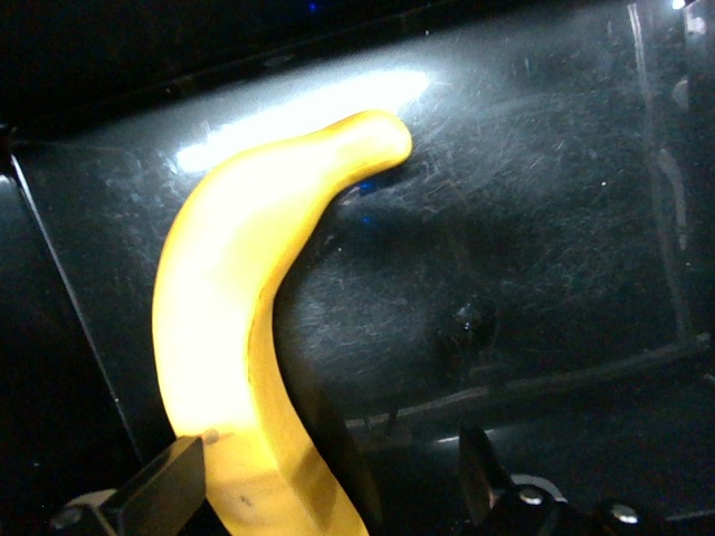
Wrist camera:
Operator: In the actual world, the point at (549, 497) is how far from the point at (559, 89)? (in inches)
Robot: 5 in
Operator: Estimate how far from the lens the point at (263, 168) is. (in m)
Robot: 0.13 m
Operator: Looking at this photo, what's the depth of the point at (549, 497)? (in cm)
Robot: 10 cm
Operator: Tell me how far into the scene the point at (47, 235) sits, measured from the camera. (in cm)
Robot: 17 cm
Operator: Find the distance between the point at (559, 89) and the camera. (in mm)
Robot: 148 mm
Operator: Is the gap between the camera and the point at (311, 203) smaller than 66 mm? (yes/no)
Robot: no
